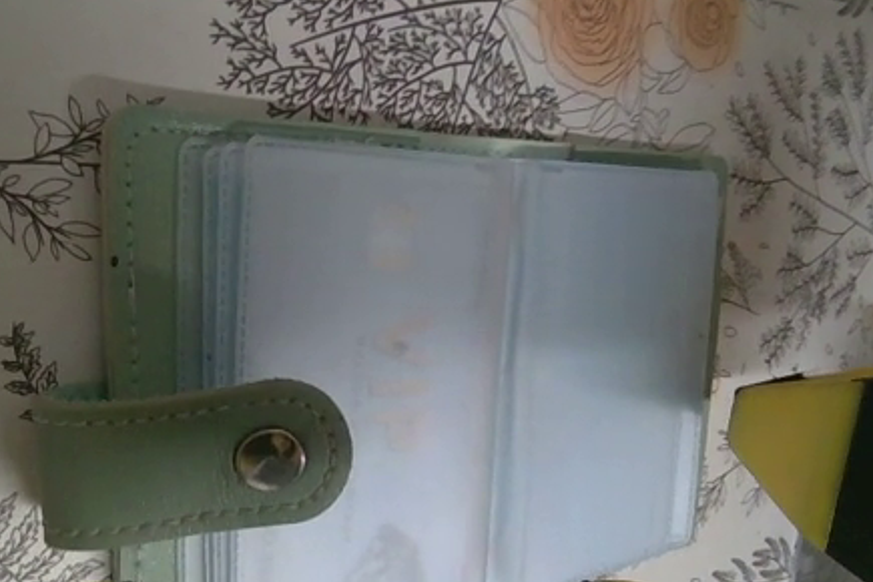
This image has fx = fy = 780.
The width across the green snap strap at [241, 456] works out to 2.0 cm.
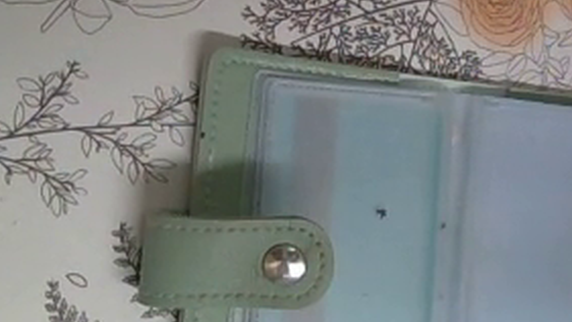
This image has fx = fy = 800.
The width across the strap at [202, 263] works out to 2.0 cm.
